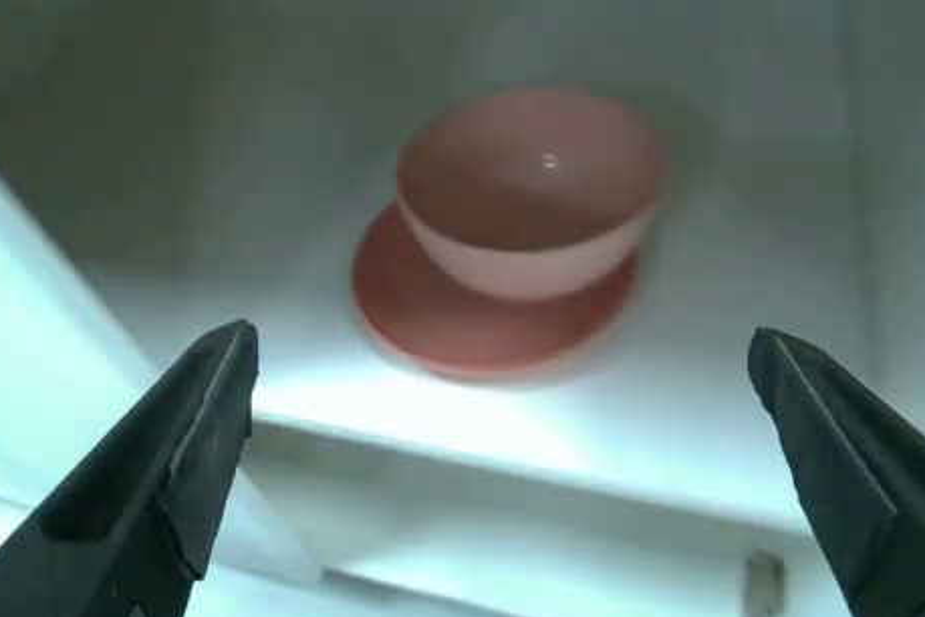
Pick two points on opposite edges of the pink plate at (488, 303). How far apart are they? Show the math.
Actual size: about 16.2 cm
Endpoints: (353, 276), (604, 327)
Apparent size = sqrt((604 - 353)^2 + (327 - 276)^2) = 256 px
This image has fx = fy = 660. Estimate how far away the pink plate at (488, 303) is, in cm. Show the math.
Depth = focal length * actual size / apparent size = 660 * 16.2 / 256 = 41.8 cm
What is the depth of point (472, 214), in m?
0.42
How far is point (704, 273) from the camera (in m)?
0.42
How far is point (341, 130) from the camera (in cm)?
55.7
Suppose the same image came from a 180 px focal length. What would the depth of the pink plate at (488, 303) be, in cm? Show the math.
Depth = focal length * actual size / apparent size = 180 * 16.2 / 256 = 11.4 cm
